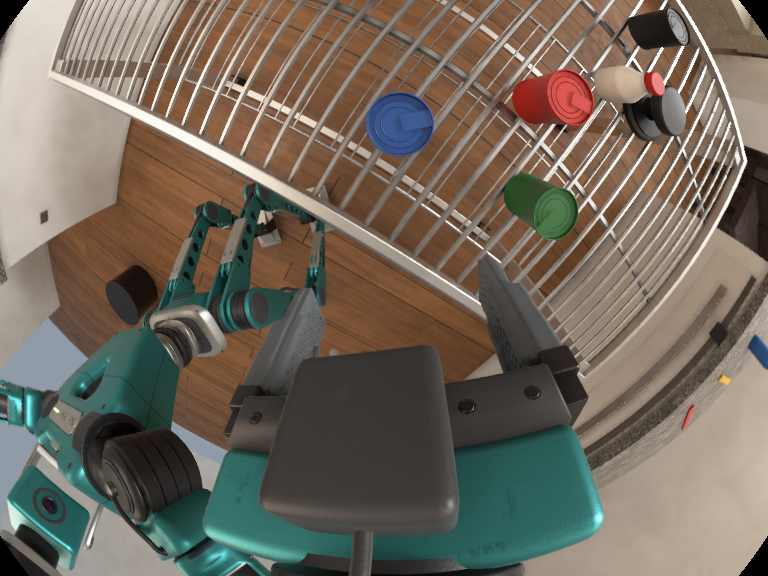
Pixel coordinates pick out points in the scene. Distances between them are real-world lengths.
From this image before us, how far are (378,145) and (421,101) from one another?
5.0cm

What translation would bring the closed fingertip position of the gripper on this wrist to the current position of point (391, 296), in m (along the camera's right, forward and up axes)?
(0.030, 1.222, -0.039)

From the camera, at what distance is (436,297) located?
1376 mm

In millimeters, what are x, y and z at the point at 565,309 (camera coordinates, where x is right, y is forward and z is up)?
(963, 1241, -114)

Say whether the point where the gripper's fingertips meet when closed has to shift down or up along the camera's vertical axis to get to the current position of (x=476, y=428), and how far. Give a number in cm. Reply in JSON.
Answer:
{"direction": "down", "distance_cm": 3.0}

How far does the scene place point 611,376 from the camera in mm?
827

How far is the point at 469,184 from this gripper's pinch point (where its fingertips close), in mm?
194

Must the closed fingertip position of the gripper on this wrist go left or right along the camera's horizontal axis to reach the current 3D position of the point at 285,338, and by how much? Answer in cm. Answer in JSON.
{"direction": "left", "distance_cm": 5.3}

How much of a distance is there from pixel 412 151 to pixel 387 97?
0.161 ft

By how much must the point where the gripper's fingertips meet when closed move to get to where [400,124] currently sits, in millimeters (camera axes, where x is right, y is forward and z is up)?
(6, 33, 132)

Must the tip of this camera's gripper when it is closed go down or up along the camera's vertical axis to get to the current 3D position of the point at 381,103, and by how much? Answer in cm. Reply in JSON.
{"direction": "up", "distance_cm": 14.7}

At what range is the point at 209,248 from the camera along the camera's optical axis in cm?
125.5

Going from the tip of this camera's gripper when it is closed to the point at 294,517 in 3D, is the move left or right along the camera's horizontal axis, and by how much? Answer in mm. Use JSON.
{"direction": "left", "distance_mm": 21}

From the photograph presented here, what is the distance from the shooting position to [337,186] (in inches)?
43.23

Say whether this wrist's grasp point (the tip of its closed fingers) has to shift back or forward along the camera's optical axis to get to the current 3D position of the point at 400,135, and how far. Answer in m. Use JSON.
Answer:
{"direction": "forward", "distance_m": 0.037}

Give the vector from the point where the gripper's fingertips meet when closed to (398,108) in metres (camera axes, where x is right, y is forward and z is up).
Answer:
(0.004, 0.026, 0.144)

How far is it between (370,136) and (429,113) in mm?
50

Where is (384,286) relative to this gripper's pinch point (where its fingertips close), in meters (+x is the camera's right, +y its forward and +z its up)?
(-0.005, 1.192, 0.011)

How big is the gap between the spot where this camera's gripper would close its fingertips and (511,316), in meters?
0.072

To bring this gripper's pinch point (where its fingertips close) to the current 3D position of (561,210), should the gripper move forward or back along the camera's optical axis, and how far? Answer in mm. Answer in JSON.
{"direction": "forward", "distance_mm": 61}
